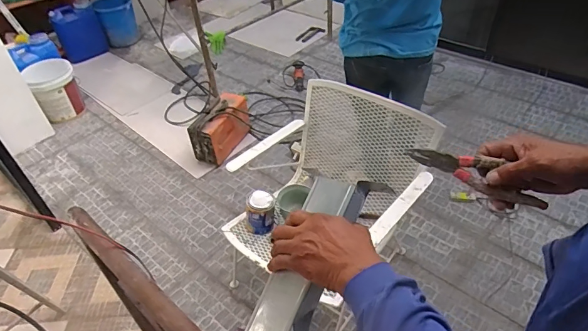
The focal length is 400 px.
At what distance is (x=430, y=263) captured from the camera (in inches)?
71.53

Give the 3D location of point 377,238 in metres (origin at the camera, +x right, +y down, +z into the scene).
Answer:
(0.251, 0.219, 1.204)

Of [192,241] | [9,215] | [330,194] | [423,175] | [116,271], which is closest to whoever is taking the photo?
[330,194]

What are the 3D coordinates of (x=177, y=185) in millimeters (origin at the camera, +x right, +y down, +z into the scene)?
(-698, 122, 2392)

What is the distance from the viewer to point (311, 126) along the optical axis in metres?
1.71

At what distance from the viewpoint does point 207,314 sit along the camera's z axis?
5.602 ft

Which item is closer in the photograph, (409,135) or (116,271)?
(116,271)

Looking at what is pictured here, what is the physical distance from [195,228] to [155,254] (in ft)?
0.77

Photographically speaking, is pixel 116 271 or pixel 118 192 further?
pixel 118 192

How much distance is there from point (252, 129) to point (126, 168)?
0.86 metres

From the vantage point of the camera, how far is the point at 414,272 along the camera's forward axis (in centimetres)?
176.3

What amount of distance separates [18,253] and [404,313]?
7.699ft

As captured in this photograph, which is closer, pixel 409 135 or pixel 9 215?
pixel 409 135

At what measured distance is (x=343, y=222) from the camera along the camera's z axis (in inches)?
20.03

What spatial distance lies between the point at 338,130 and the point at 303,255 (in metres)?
1.19

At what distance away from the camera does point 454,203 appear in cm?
206.6

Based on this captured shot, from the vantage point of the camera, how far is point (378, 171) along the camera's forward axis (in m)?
1.56

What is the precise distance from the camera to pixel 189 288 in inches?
71.82

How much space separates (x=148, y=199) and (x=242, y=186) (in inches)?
22.06

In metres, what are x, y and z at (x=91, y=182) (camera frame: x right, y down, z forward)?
(-1.284, 0.106, 2.545)

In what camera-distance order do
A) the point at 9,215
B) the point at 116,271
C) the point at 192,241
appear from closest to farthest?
the point at 116,271 < the point at 192,241 < the point at 9,215

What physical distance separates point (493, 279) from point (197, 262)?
1.34m

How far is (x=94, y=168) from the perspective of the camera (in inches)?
103.83
